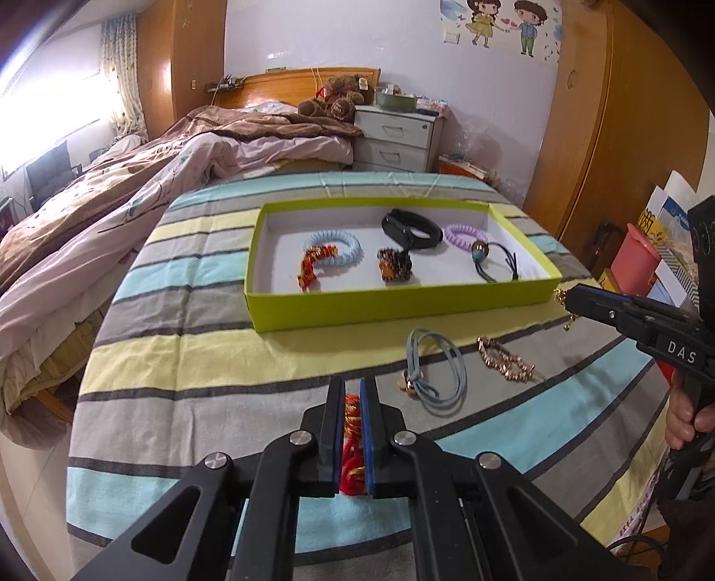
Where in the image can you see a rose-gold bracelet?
[505, 359]

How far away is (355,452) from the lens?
0.107m

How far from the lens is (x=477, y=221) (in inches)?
12.51

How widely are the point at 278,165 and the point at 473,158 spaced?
1.177 meters

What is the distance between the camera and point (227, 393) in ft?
0.488

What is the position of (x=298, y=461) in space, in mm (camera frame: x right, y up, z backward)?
(-16, -43, -70)

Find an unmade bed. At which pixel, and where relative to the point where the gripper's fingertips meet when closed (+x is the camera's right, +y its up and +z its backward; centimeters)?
(133, 196), offset (-54.1, 31.9, -33.4)

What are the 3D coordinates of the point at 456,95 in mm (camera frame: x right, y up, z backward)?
(600, 1278, -1159)

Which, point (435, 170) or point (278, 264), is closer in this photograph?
point (278, 264)

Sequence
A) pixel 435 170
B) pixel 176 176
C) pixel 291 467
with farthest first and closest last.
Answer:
1. pixel 435 170
2. pixel 176 176
3. pixel 291 467

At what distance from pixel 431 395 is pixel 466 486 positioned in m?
0.096

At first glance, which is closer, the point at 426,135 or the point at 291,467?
the point at 291,467

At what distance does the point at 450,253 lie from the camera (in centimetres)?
26.8

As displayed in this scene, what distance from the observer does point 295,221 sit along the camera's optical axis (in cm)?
27.9

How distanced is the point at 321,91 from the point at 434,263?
170.5 centimetres

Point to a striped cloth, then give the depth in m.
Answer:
(201,357), 0.163 m

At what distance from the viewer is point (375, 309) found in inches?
7.34

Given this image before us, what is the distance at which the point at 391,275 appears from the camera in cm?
21.6

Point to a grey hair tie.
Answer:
(435, 371)

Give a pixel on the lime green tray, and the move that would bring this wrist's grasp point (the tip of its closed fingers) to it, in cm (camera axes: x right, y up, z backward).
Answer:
(402,308), offset (3.4, 3.8, -6.1)

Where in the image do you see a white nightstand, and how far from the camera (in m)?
[396, 141], 1.117 m

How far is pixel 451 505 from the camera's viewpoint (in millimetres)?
49

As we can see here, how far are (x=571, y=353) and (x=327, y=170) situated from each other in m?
1.217
